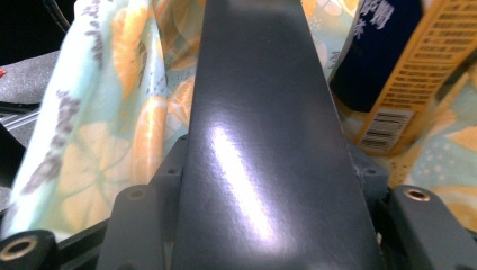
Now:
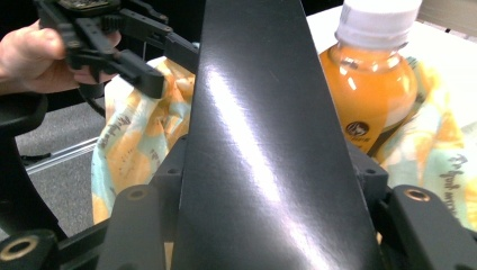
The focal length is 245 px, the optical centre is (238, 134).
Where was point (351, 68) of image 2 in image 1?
out of view
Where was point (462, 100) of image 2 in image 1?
out of view
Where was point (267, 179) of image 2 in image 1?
moved
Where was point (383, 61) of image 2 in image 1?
out of view
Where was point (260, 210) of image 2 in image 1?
moved
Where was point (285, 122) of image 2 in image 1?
moved
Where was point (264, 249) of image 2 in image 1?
moved
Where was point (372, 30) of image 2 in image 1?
out of view
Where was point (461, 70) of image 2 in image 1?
out of view
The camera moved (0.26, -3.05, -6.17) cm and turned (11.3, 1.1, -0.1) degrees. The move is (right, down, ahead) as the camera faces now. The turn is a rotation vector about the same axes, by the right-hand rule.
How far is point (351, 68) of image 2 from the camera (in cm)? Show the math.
In image 1: out of view, so can't triangulate
Depth by eye ~ 11.9 cm
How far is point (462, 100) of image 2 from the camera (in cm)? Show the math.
In image 1: out of view, so can't triangulate
Depth by eye ~ 28.6 cm
